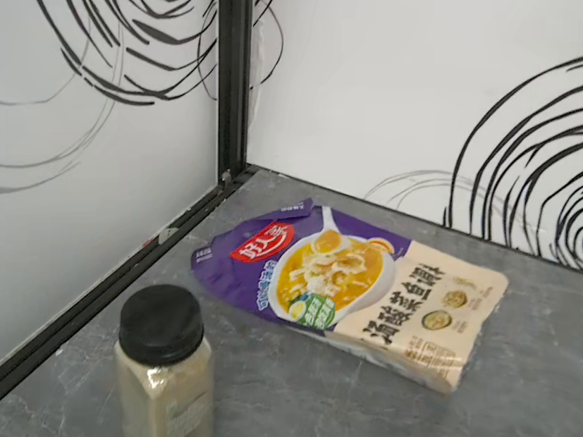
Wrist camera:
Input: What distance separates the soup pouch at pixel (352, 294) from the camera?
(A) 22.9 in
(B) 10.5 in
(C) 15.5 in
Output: (C)
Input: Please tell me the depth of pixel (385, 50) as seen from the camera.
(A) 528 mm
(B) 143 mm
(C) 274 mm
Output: (A)
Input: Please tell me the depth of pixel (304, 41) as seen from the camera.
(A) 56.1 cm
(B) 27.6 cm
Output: (A)
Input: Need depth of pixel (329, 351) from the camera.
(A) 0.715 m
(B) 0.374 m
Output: (B)
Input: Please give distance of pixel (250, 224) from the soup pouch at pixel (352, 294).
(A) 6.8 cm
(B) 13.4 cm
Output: (B)
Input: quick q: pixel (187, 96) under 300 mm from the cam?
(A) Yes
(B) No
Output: (B)
